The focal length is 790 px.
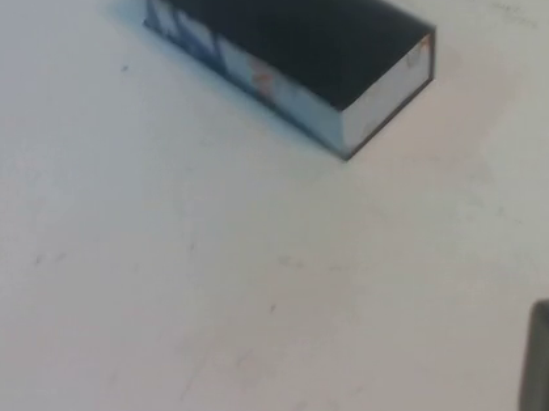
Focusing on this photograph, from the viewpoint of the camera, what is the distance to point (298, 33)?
40.6 centimetres

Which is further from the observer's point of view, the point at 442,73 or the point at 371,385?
the point at 442,73

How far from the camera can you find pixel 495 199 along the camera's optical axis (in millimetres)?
380

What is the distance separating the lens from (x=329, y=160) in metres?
0.403

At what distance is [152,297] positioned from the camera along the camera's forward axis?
376 mm

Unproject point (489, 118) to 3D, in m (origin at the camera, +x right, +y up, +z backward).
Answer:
(0.109, 0.044, -0.403)

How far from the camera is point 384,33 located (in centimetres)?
39.7

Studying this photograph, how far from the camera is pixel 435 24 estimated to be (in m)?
0.447

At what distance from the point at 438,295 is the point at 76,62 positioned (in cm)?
26.1

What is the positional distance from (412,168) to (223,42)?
11.8cm

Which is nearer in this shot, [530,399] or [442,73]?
[530,399]

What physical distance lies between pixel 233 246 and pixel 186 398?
77mm

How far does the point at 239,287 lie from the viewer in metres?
0.371

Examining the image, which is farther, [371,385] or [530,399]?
[371,385]

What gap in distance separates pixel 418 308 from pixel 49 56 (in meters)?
0.279

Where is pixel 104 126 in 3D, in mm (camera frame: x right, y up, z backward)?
(-95, 44, -445)

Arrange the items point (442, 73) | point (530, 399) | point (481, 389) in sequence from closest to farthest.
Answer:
point (530, 399) → point (481, 389) → point (442, 73)

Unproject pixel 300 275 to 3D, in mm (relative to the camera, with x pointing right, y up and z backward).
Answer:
(12, -33, -369)

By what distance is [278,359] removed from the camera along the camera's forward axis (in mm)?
349

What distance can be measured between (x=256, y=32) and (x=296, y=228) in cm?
10.7

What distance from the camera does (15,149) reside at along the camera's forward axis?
0.450 metres

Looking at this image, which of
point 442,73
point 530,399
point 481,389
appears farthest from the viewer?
point 442,73

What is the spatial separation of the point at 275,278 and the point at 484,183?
0.366ft
